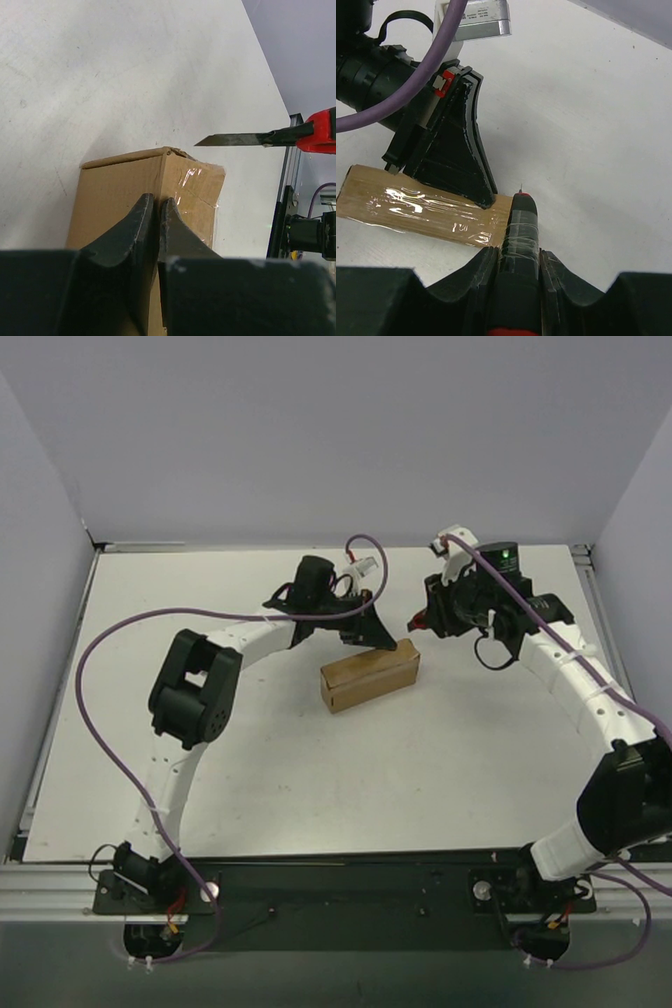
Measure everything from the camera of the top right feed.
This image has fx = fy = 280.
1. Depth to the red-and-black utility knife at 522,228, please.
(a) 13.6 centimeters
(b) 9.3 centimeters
a
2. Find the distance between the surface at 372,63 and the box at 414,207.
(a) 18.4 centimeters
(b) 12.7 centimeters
b
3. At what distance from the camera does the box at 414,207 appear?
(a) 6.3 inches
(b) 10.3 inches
b
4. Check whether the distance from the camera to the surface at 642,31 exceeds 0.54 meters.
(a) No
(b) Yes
a
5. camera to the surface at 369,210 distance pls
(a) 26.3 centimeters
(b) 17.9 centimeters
a
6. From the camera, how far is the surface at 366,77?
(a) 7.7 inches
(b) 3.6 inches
a
